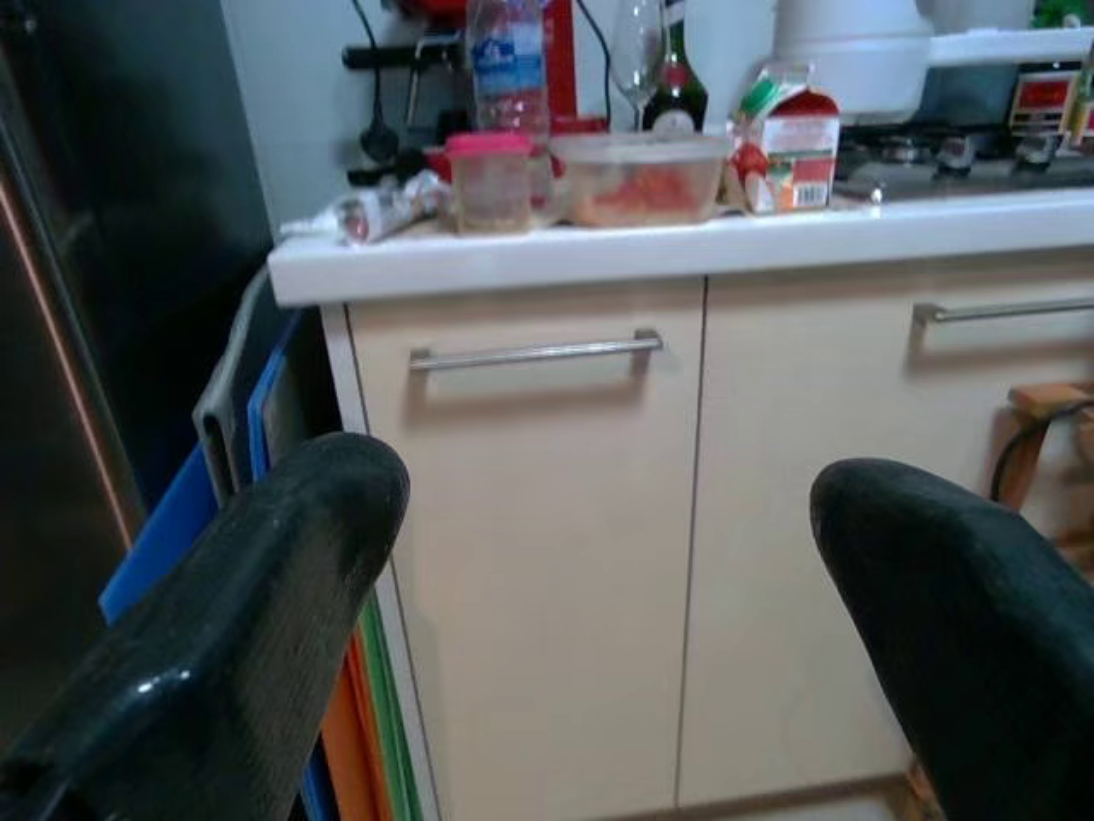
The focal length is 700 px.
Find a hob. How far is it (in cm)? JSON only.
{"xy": [958, 153], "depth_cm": 60.5}
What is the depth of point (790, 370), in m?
0.60
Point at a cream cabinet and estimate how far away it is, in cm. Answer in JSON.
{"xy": [564, 565], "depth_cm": 66.4}
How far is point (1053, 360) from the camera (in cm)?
62.7
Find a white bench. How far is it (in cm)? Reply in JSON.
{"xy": [684, 245], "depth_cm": 53.0}
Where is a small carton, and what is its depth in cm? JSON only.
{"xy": [794, 149], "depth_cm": 54.2}
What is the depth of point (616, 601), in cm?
69.2
